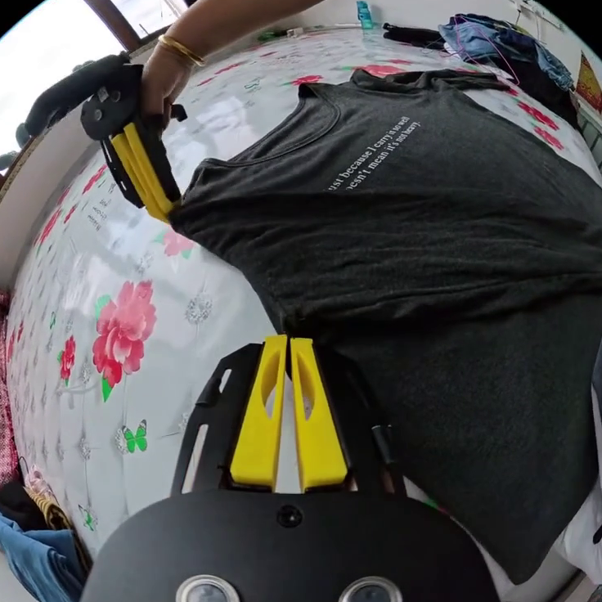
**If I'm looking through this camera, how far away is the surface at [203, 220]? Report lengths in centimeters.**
~27.3 cm.

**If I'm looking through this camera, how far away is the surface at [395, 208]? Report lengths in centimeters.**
~23.1 cm.

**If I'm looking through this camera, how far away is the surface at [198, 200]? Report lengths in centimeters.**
~29.2 cm.

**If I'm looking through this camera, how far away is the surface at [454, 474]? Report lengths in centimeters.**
~12.7 cm.

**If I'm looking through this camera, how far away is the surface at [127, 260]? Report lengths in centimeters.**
~33.3 cm.

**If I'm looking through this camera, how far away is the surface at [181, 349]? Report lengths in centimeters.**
~23.8 cm.

